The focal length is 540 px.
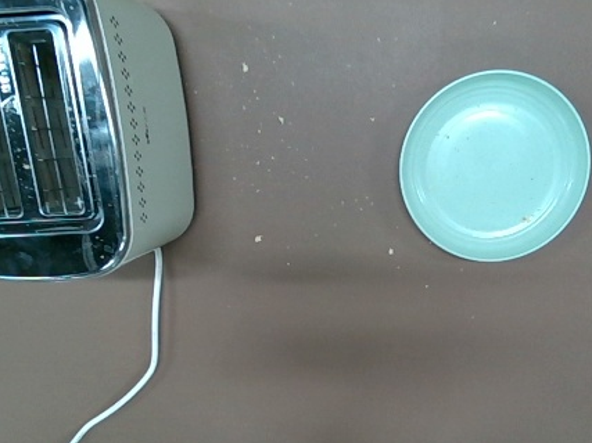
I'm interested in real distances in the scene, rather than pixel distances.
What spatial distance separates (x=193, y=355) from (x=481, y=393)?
13.92 inches

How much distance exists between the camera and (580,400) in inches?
23.44

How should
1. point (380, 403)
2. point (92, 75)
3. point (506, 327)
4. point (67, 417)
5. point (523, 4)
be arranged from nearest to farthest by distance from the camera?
point (92, 75) → point (523, 4) → point (506, 327) → point (380, 403) → point (67, 417)

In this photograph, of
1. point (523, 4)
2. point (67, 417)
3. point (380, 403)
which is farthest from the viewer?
point (67, 417)

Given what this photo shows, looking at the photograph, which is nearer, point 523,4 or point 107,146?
point 107,146

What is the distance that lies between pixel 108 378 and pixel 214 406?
0.135 meters

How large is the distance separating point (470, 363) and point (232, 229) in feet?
1.053

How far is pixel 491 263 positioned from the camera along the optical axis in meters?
0.586

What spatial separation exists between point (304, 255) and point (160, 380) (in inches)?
9.61

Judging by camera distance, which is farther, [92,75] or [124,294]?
[124,294]

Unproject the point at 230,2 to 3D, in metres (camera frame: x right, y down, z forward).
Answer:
(-0.065, -0.225, 0.585)

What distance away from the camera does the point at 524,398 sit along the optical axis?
23.84 inches

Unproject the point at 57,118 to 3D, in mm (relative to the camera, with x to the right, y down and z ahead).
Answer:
(-188, -81, 458)

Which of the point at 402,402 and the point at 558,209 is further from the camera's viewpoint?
the point at 402,402

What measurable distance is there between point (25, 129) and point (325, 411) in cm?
43.9

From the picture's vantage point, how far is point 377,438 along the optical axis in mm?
643

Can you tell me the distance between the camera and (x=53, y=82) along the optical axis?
46.3 cm

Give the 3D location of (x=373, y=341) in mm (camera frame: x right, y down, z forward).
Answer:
(92, 142, 622)

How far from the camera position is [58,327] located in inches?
26.78

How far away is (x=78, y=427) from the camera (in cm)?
70.2

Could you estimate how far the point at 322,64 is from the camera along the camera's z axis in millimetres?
581

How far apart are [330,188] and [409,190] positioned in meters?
0.088

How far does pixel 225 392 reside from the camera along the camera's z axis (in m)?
0.663
